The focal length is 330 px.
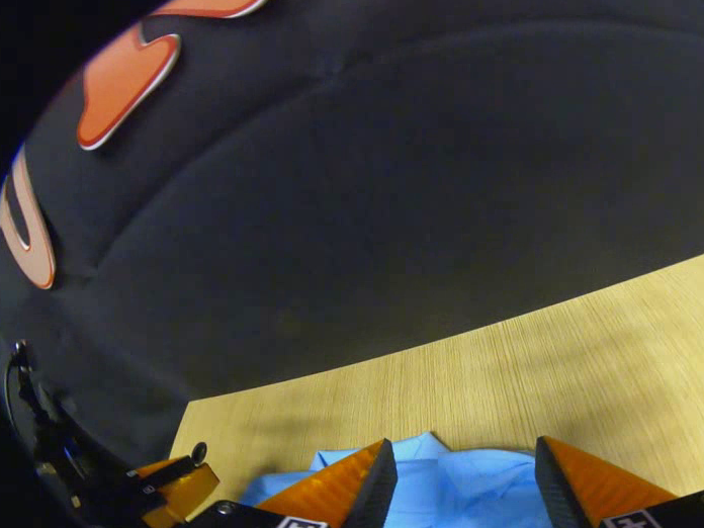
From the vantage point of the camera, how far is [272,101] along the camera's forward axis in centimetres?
16.2

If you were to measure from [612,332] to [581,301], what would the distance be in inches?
2.25

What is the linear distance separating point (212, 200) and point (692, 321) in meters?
0.420

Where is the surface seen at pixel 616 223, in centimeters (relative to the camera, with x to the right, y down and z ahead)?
(20.4, -4.7, 19.4)

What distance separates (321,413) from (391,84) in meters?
0.371

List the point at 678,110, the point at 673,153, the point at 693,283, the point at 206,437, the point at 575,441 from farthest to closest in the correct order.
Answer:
1. the point at 206,437
2. the point at 693,283
3. the point at 575,441
4. the point at 673,153
5. the point at 678,110

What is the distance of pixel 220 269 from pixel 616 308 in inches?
14.78

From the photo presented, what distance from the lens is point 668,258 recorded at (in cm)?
21.3

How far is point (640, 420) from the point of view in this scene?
140mm

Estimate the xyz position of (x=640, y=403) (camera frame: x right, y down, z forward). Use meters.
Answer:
(0.214, 0.119, 0.151)

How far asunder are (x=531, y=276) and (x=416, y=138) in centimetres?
17.6

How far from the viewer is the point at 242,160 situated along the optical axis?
0.191m

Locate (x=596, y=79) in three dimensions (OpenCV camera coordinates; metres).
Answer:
(0.122, -0.132, 0.119)

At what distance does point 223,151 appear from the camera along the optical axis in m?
0.186

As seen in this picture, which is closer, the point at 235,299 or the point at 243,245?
the point at 243,245

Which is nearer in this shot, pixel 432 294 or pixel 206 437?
pixel 432 294

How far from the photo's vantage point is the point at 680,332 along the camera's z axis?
0.169m

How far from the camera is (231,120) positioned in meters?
0.170

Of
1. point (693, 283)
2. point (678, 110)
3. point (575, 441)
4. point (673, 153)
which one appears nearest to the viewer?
point (678, 110)

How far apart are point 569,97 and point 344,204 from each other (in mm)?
161

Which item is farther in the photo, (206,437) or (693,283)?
(206,437)

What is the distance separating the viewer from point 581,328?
247 millimetres

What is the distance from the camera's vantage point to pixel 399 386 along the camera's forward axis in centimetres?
32.2
